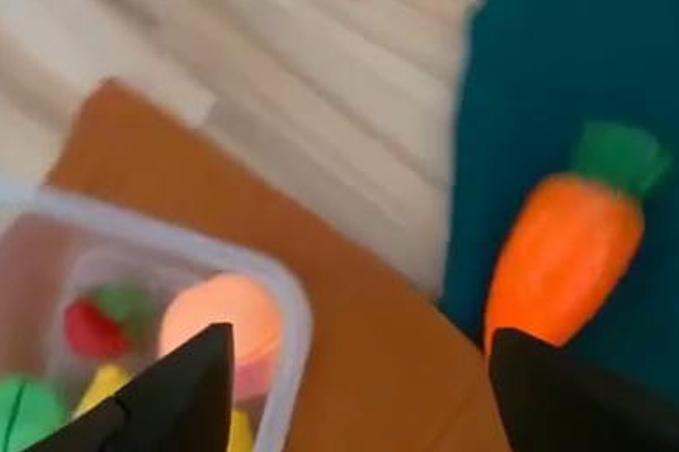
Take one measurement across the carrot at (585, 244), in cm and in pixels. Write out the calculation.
Real span ~ 3.9 cm
Edge pixels: (520, 212), (629, 266)
Apparent span = sqrt((629 - 520)**2 + (266 - 212)**2) = 122 px
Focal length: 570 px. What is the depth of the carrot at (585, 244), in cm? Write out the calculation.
Distance = focal length * real span / apparent span = 570 * 3.9 / 122 = 18.2 cm
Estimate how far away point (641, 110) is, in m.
0.207
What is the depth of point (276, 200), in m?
0.255
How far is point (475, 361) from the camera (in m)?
0.220
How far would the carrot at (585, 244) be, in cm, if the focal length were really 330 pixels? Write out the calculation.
Distance = focal length * real span / apparent span = 330 * 3.9 / 122 = 10.5 cm
